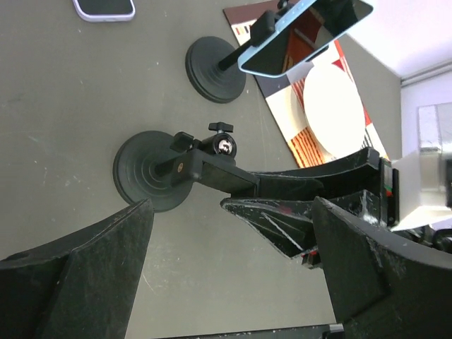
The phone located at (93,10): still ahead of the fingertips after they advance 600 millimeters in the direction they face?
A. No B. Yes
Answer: A
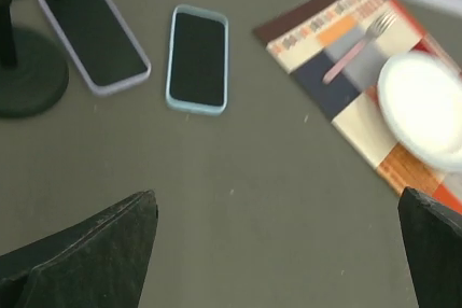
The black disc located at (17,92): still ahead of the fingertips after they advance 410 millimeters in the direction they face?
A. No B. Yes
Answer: A
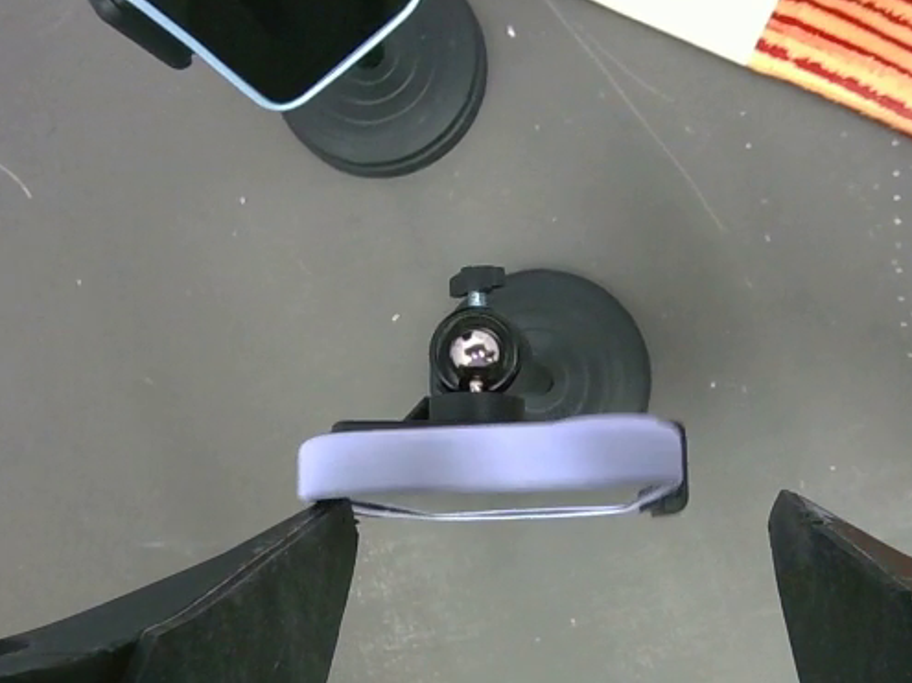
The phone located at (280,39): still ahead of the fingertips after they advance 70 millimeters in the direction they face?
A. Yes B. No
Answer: A
